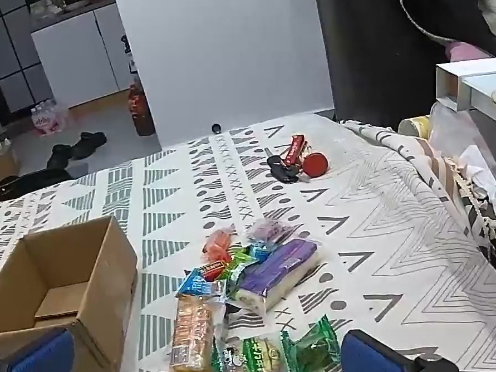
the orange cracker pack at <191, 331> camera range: 395 millimeters
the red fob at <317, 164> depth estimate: 635 millimeters
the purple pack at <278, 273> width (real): 45 millimeters
